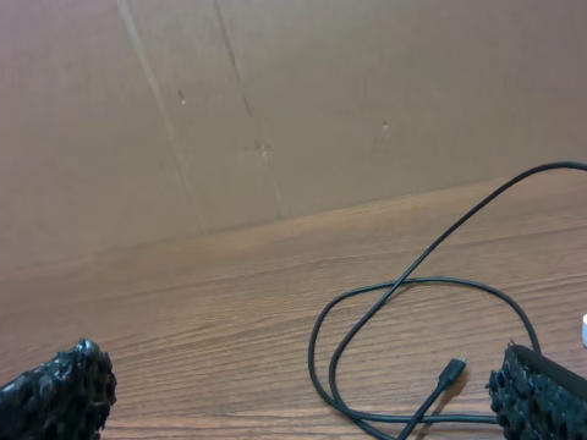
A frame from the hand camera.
(1) Could you estimate how far the spot at pixel column 92, row 36 is from the camera?
Solution: The depth is 60.7 cm.
(2) please estimate depth for the spot at pixel column 247, row 368
Solution: Roughly 37.3 cm from the viewpoint.
(3) how much further is the spot at pixel column 312, row 154 than the spot at pixel column 444, row 312 from the cam
Solution: 25.8 cm farther.
(4) How far does the camera sit from the spot at pixel column 87, row 386?
Solution: It's roughly 8.6 cm from the lens.
